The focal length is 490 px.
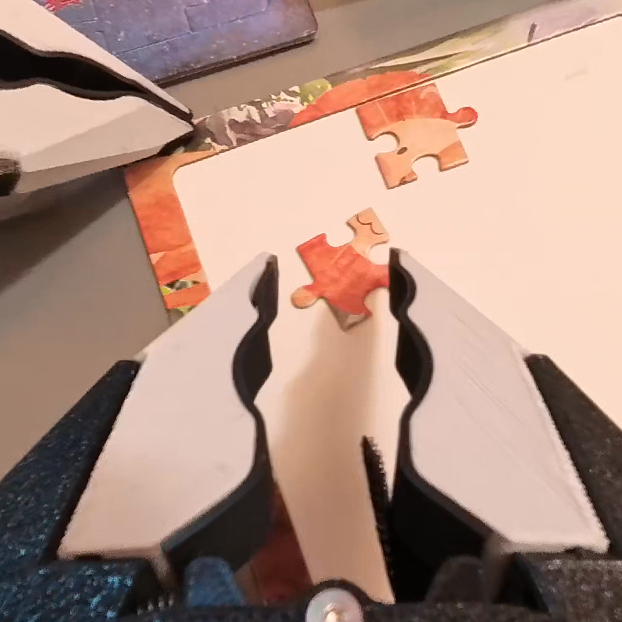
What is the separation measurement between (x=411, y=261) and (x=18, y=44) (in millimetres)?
117

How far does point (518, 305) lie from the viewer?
0.163 meters

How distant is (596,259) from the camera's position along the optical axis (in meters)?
0.165

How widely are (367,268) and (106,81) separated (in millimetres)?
99

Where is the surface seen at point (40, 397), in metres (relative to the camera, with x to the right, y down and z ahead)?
(-0.086, 0.028, 0.165)

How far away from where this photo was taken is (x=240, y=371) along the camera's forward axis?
0.094 metres

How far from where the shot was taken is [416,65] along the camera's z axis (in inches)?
7.16

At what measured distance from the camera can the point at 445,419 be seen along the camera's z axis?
7.9cm

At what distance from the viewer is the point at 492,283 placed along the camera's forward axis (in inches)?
6.51

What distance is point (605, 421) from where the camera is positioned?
77mm

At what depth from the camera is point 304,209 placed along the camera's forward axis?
0.173 meters

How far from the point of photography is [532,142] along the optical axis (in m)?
0.174

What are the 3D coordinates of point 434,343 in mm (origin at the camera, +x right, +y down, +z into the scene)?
(25, 6, 96)

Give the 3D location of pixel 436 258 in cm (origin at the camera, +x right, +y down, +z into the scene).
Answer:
(4.5, -1.9, 16.8)
